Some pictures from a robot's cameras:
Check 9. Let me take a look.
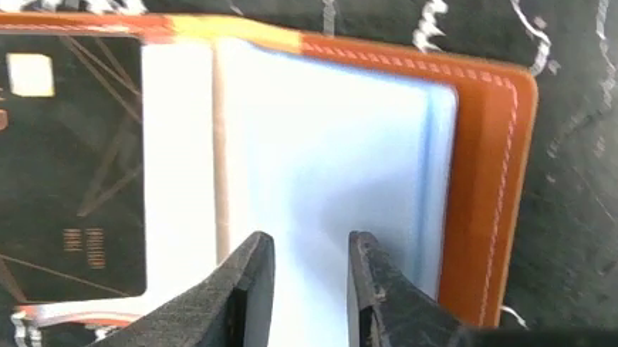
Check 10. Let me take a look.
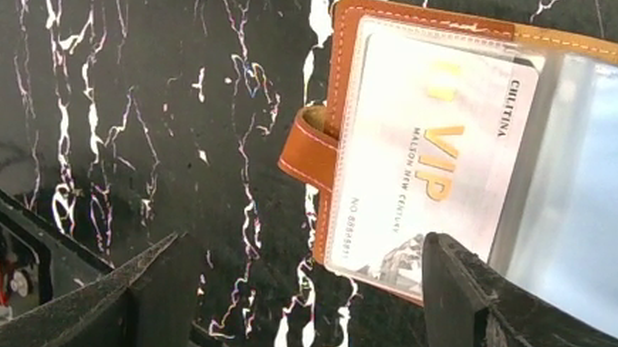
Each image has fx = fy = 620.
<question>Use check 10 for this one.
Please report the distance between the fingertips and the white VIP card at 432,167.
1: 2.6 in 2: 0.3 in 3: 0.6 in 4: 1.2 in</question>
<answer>1</answer>
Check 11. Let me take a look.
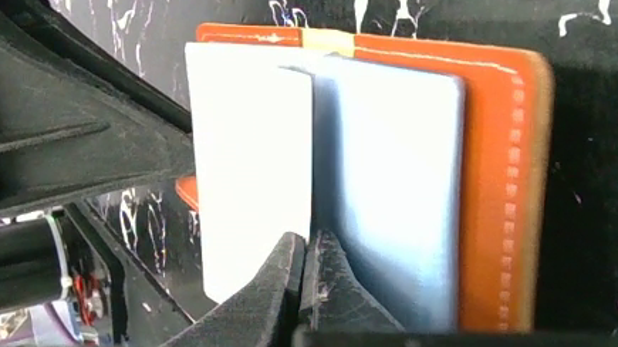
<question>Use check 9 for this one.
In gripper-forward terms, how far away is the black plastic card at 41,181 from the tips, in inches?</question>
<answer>1.0 in</answer>
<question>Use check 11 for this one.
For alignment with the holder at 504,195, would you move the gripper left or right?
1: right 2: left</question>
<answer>1</answer>
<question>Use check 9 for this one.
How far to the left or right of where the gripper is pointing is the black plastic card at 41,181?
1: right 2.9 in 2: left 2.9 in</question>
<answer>2</answer>
